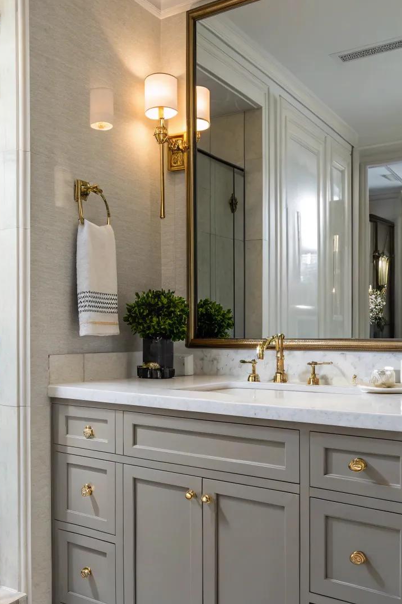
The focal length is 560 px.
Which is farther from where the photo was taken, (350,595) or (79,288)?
(79,288)

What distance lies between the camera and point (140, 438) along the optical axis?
5.51 feet

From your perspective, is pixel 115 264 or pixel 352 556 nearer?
pixel 352 556

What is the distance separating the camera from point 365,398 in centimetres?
160

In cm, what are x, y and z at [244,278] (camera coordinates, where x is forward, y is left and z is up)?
(224, -18, 9)

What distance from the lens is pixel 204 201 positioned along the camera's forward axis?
2.38m

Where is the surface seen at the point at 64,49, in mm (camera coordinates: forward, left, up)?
(2080, 487, 897)

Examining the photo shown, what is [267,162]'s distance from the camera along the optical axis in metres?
2.21

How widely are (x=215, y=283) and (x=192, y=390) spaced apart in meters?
0.63

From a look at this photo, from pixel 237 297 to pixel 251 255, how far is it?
0.18m

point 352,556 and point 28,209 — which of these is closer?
point 352,556

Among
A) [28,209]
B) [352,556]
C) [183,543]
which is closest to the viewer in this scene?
[352,556]

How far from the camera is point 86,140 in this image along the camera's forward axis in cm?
215

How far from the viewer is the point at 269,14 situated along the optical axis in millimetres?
2239

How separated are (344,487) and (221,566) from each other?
45 cm

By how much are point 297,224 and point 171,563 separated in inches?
50.1

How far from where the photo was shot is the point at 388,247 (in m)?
1.90

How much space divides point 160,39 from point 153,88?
42 centimetres

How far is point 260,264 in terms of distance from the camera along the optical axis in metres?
2.20

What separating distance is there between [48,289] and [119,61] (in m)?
1.02

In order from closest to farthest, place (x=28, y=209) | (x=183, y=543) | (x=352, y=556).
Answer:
1. (x=352, y=556)
2. (x=183, y=543)
3. (x=28, y=209)

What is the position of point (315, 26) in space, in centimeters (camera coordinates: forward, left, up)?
(212, -42, 101)

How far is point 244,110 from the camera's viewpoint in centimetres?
228
